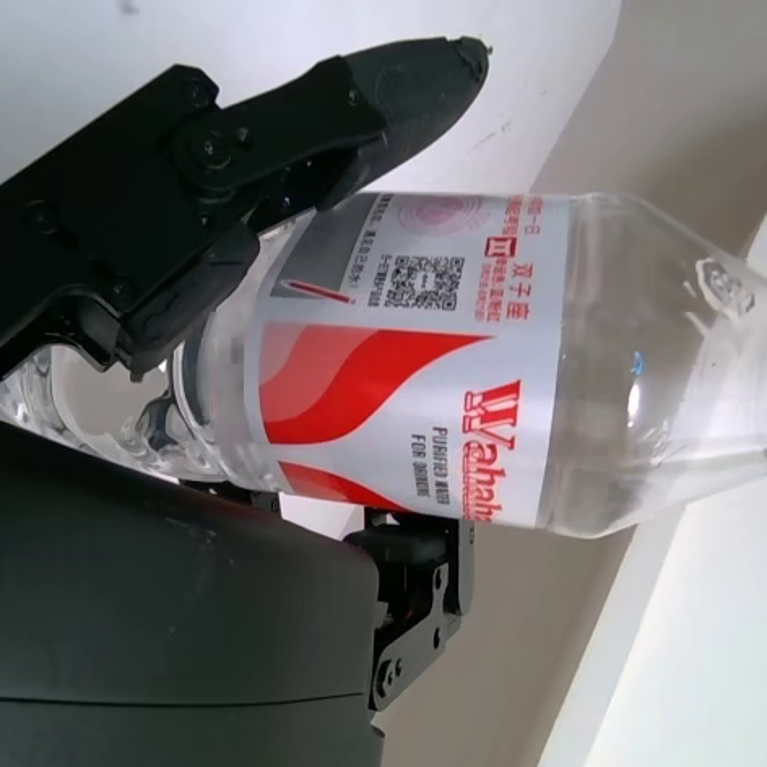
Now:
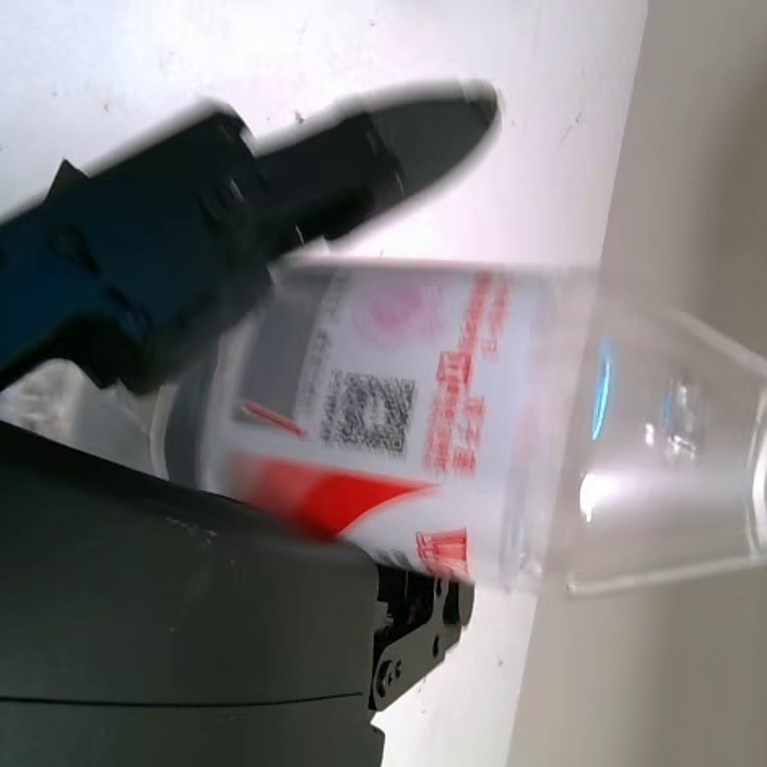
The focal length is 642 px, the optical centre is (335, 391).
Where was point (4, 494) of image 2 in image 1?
on the gripper
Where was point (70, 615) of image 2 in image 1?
on the gripper
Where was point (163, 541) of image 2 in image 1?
on the gripper
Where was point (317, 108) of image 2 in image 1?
[161, 12]
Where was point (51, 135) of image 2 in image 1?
out of view
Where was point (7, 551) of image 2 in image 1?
on the gripper
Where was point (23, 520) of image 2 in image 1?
on the gripper
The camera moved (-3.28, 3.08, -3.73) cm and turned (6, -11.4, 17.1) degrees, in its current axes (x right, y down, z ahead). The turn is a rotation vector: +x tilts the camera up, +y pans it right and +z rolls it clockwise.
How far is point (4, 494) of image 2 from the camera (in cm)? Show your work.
In image 1: it moves with the camera, so can't triangulate
Depth by eye: about 5.5 cm
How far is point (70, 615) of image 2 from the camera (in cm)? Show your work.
In image 1: it moves with the camera, so can't triangulate
Depth by eye: about 5.9 cm
